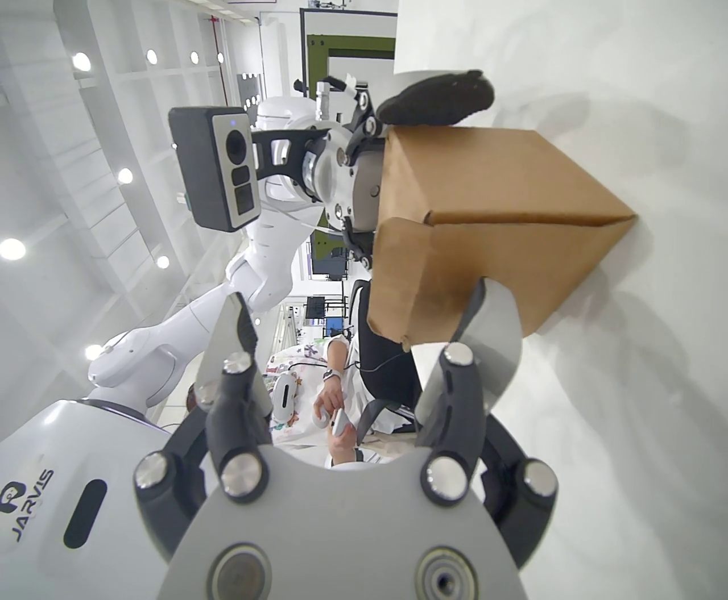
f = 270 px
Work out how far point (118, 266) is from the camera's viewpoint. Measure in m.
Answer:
3.72
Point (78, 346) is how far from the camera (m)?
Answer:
3.22
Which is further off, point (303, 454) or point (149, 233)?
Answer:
point (149, 233)
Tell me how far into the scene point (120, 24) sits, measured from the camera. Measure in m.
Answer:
3.08
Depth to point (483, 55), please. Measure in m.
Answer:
0.18
